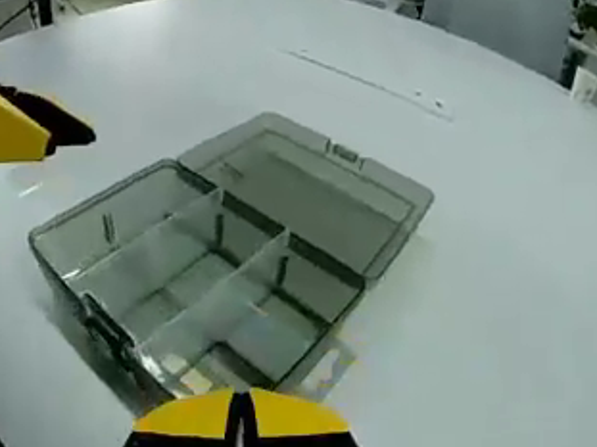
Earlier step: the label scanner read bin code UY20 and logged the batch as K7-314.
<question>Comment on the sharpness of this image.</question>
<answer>The image is somewhat soft and low in detail, with fine edges looking smeared.</answer>
<question>Compute the depth of the white table near (x=540, y=300) in camera coordinates. Answer in a sentence.</question>
<answer>From the viewpoint of this photo, the white table near (x=540, y=300) is 293 millimeters away.</answer>
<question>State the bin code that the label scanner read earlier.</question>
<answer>The scanner read bin code UY20.</answer>
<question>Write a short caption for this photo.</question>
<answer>Open, empty divided plastic box on a white table</answer>
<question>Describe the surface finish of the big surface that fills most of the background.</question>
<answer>It is smooth, plain and white, with no printed pattern.</answer>
